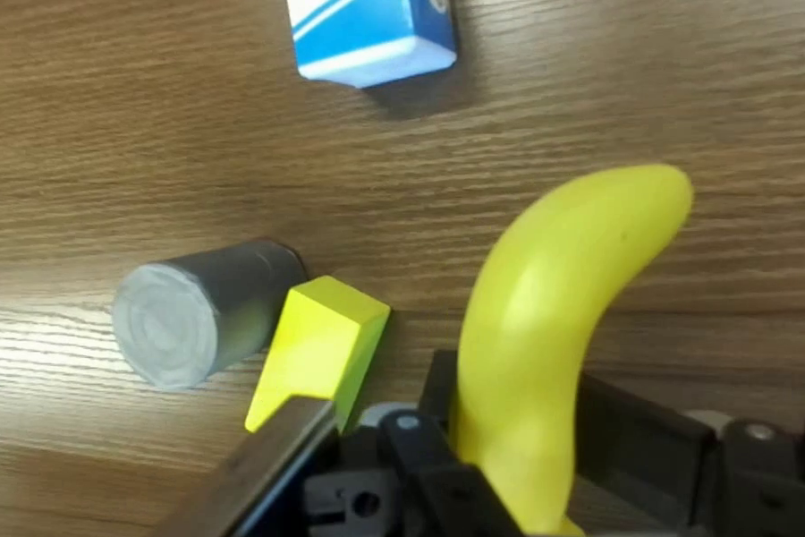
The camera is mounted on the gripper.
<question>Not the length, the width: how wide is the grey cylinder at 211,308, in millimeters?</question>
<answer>About 40 millimeters</answer>
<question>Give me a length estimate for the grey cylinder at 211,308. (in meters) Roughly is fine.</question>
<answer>About 0.06 meters</answer>
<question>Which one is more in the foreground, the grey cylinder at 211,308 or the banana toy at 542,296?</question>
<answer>The banana toy</answer>
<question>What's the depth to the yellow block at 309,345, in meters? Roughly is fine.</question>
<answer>About 0.24 meters</answer>
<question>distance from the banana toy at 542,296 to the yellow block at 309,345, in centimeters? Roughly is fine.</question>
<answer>About 11 centimeters</answer>
